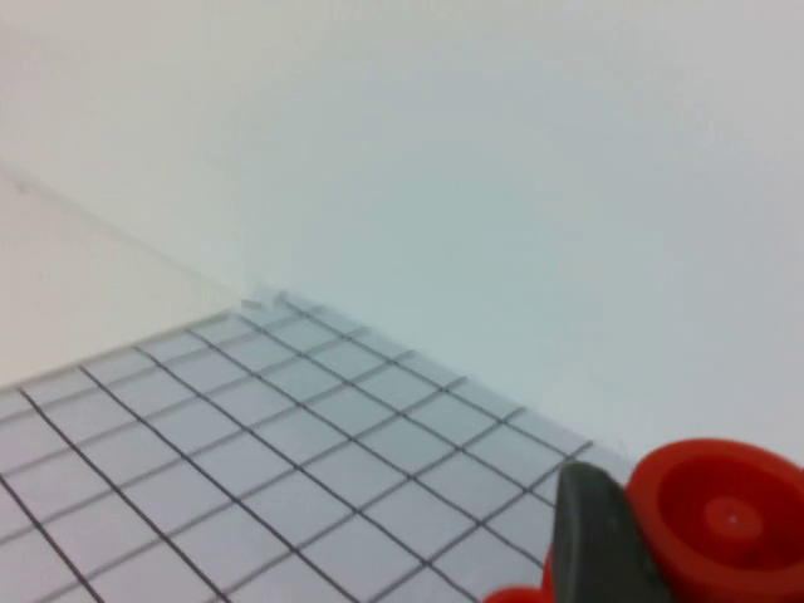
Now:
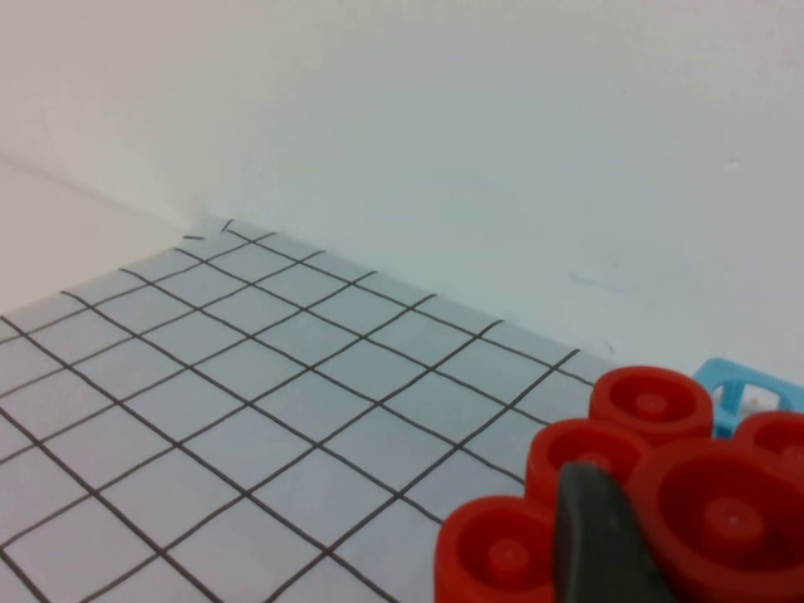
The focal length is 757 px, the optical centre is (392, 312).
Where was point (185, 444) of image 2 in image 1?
[243, 500]
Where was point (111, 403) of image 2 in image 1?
[178, 457]
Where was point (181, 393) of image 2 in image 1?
[239, 453]
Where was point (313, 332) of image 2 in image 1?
[356, 405]
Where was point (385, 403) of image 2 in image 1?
[417, 478]
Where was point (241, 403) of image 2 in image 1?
[291, 467]
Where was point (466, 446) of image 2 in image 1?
[488, 524]
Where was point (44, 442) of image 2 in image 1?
[122, 489]
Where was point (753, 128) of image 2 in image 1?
[751, 277]
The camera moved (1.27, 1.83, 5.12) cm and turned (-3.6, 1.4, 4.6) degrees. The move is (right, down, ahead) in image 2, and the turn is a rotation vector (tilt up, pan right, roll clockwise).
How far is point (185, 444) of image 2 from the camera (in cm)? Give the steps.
Same point in image 1: (243, 500)
Lens distortion: small
Without the rotation = (243, 500) rotated by (3.6, -1.4, -4.6) degrees = (239, 463)
Shift in x = 239 - 185 = 54 px
Pixels from centre = 239 - 392 = -153 px
Depth = (focal length * move right - pixels from centre * move ahead) / shift = (757 * 1.27 - (-153) * 5.12) / 54 = (961.39 - (-783.36)) / 54 = 1744.75 / 54 = 32.3 cm
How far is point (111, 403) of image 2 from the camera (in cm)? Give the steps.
Same point in image 1: (178, 457)
Lens distortion: small
Without the rotation = (178, 457) rotated by (3.6, -1.4, -4.6) degrees = (171, 426)
Shift in x = 171 - 111 = 60 px
Pixels from centre = 171 - 392 = -221 px
Depth = (focal length * move right - pixels from centre * move ahead) / shift = (757 * 1.27 - (-221) * 5.12) / 60 = (961.39 - (-1131.52)) / 60 = 2092.91 / 60 = 34.9 cm
